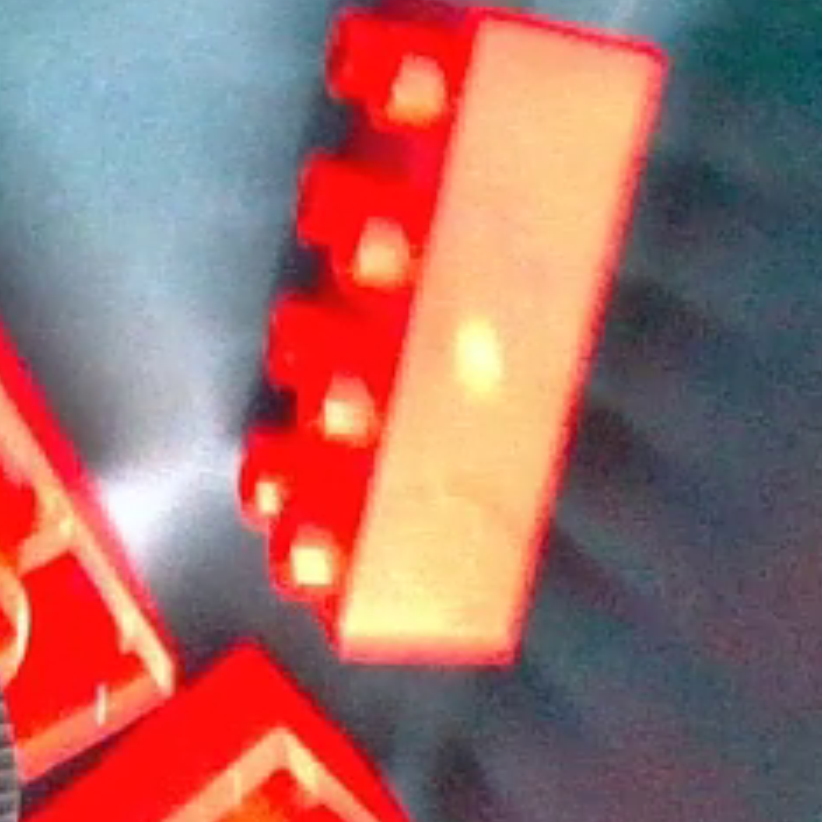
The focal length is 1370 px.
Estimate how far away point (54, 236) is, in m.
0.146
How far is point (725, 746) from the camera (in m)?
0.129
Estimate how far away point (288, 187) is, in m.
0.152
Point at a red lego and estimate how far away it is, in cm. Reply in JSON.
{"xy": [466, 211], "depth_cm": 12.6}
